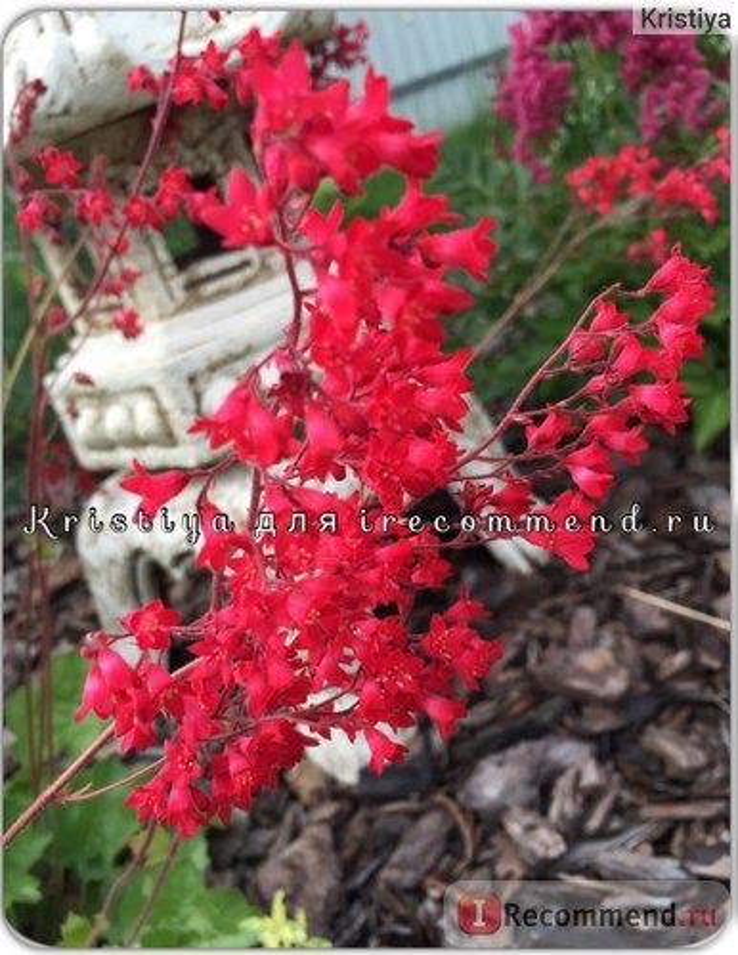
Is the point at (x=195, y=384) nearer to the camera than the heuchera plant @ (x=348, y=438), or the other way round? Tell me briefly. -> The heuchera plant @ (x=348, y=438) is closest.
Camera-to-thin flower stem @ (x=534, y=381) range? Tell me briefly. -> About 43.0 cm from the camera.
What's the camera's distance to the point at (x=587, y=780)? Tell me briefly. -> The camera is 61.4 cm from the point at (x=587, y=780).
Tell me the distance between the camera and the point at (x=559, y=761). Tell me briefly. -> Somewhere near 62.1 cm.
Tell me the distance between the camera and the point at (x=140, y=384). Tell me briefly. -> Roughly 64.0 cm from the viewpoint.
How far apart are the point at (x=559, y=761) and the thin flower stem @ (x=534, y=381) in real space, point to point? Tell me briefly. -> Around 22.9 cm.
